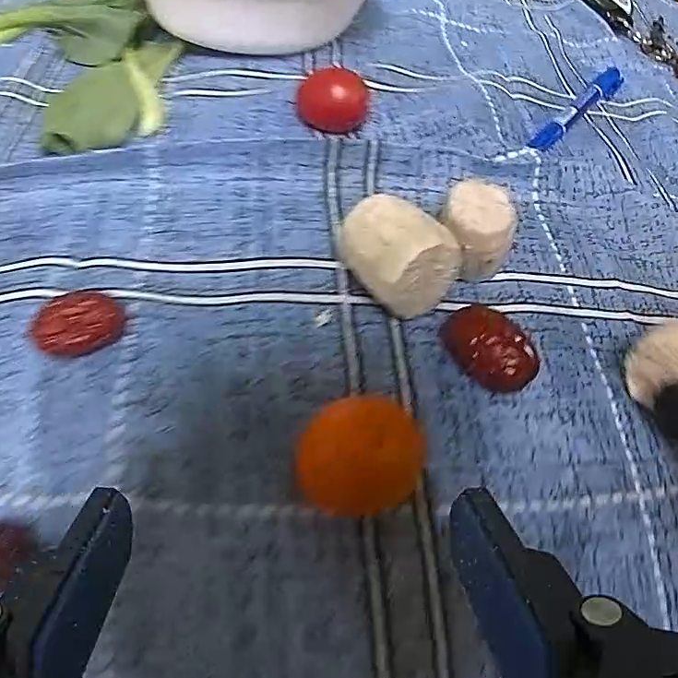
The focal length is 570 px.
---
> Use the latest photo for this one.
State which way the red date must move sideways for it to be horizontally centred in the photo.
Left.
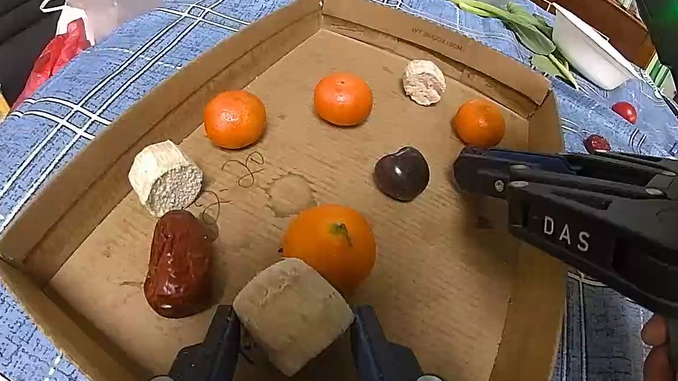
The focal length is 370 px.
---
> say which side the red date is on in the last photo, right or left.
Left.
